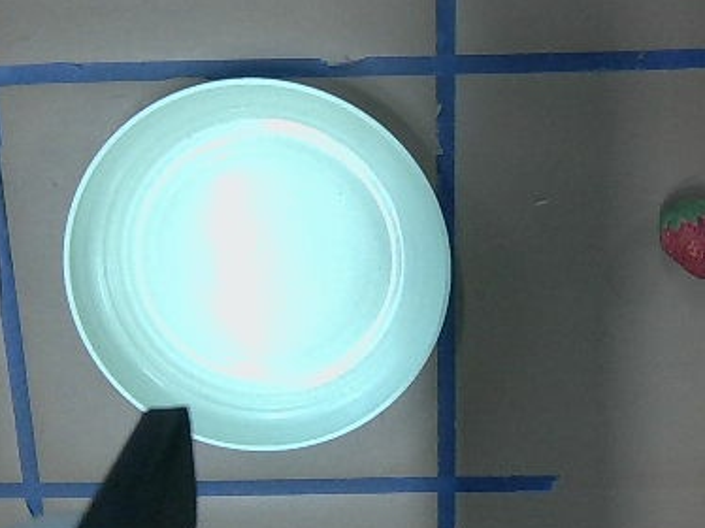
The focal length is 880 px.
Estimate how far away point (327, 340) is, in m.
0.479
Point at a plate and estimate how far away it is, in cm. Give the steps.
Pixel: (257, 266)
Edges: (65, 264), (449, 264)
Span in the image = 449 - 65 = 384 px
Actual span ≈ 19.8 cm
Distance = focal length · actual span / span in the image = 880 · 19.8 / 384 = 45.4 cm
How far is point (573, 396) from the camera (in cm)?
49.4
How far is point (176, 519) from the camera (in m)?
0.133
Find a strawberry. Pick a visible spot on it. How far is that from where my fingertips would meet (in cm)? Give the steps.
Where the fingertips would meet: pixel (455, 431), depth ≈ 15.9 cm
Strawberry: pixel (692, 225), depth ≈ 44.2 cm
Forward = object depth - fingertip depth = 44.2 - 15.9 = 28.3 cm
Right of the fingertips ≈ 13.9 cm
Down from the fingertips ≈ -3.4 cm
Distance = √(forward² + right² + down²) = √(28.3² + 13.9² + (-3.4)²) = 31.7 cm
